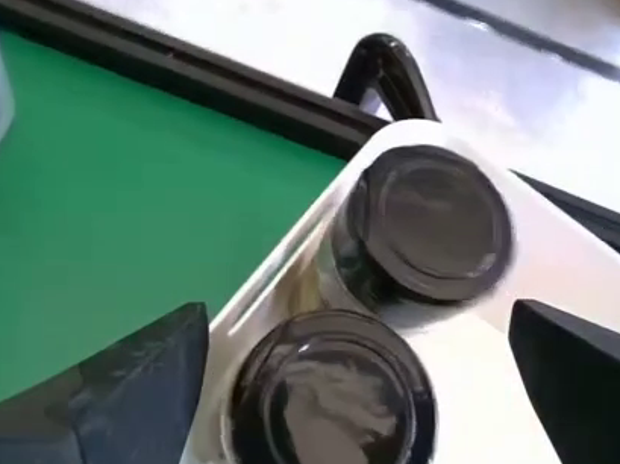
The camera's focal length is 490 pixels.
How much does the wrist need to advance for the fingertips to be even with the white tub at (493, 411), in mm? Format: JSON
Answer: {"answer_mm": 90}
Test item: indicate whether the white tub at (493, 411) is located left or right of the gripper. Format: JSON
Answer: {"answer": "right"}
